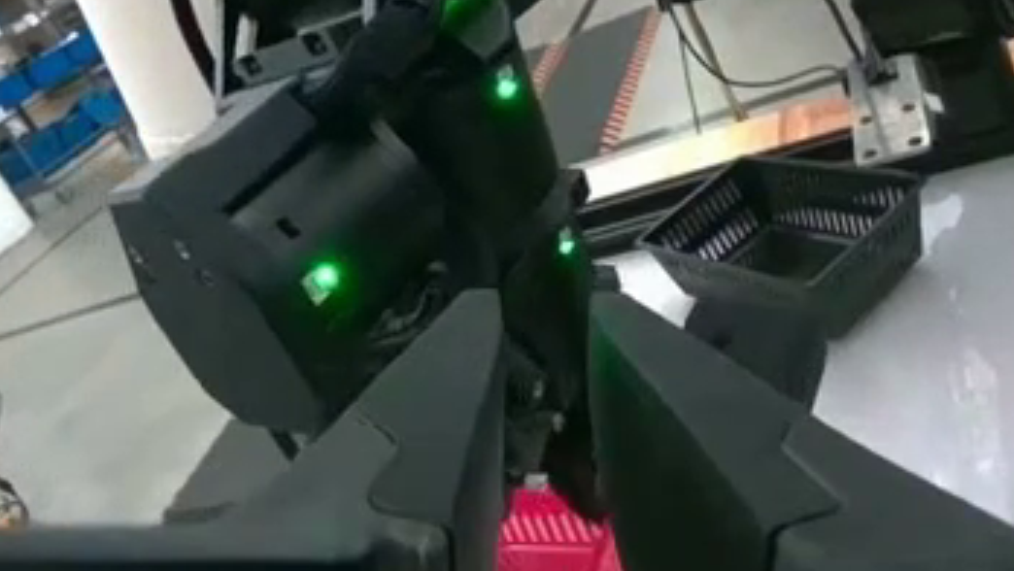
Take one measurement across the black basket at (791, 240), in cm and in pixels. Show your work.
Physical size ≈ 16.6 cm
Edges: (652, 230), (915, 261)
Size in pixels = √((915 − 652)² + (261 − 230)²) = 265 px
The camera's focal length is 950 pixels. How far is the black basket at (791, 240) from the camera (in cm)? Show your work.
Depth = focal length × physical size / size in pixels = 950 × 16.6 / 265 = 59.5 cm
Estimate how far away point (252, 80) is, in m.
0.25
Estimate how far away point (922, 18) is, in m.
0.57
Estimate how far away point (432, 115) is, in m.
0.25
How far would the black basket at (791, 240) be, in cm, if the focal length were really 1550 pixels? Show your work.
Depth = focal length × physical size / size in pixels = 1550 × 16.6 / 265 = 97.1 cm
